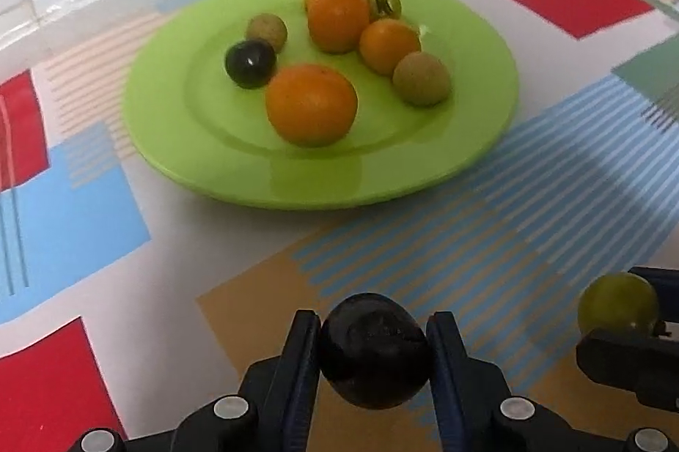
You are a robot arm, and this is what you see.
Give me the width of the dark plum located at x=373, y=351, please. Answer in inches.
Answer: The dark plum located at x=373, y=351: about 1.1 in.
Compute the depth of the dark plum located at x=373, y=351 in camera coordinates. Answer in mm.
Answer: Maybe 102 mm.
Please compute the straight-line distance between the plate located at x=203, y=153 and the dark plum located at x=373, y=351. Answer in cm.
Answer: Approximately 13.1 cm.
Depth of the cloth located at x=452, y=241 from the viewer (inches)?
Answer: It's roughly 7.3 in from the lens.
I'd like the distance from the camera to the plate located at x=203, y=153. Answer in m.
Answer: 0.191 m or so.
